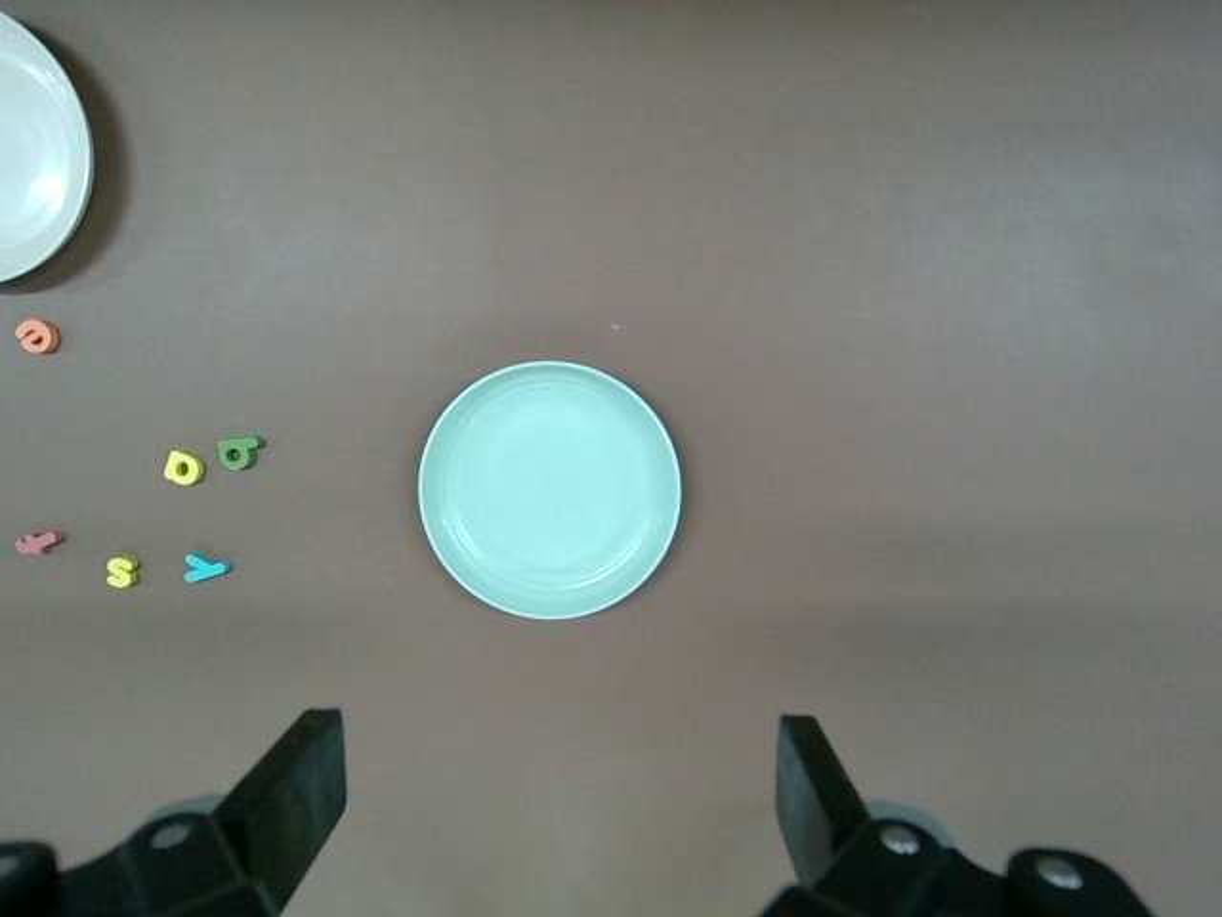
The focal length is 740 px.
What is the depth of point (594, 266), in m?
0.560
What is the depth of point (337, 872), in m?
0.633
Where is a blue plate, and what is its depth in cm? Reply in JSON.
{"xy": [548, 467], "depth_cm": 57.6}
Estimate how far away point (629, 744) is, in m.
0.612
